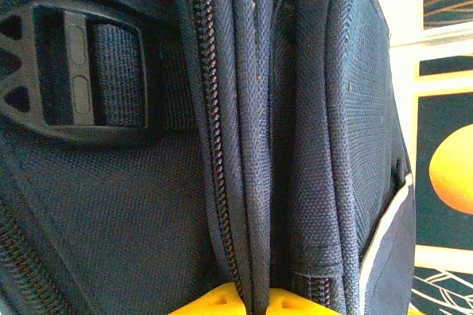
> In the camera's view, would moving the gripper a little to the right bring it sideways nearer to the black plastic buckle at pixel (29, 99)?
No.
> From the camera's view, to which side is the gripper displaced from the black plastic buckle at pixel (29, 99), right or left?
Right.
